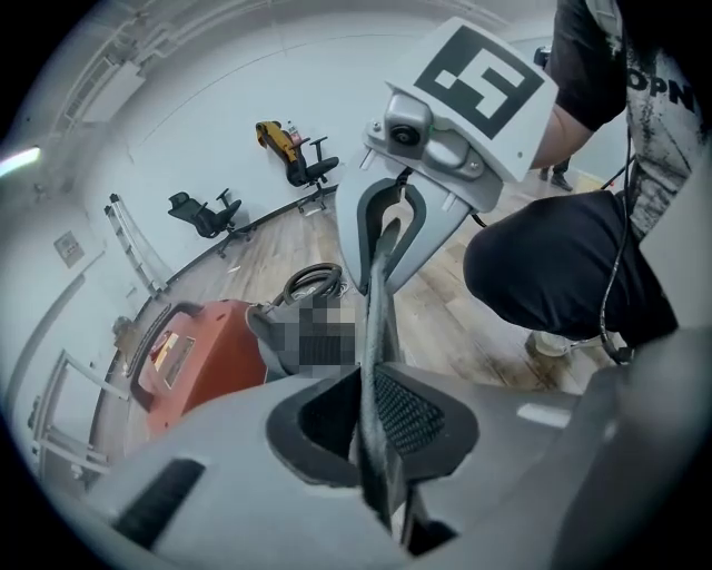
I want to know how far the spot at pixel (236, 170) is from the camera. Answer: 178.3 centimetres.
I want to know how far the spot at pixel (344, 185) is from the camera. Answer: 12.3 centimetres.
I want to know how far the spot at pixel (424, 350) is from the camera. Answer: 48.6 centimetres.
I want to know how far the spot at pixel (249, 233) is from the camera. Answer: 221.6 centimetres.
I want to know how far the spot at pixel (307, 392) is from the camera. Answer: 6.9 centimetres.
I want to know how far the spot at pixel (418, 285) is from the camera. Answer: 67.4 centimetres.
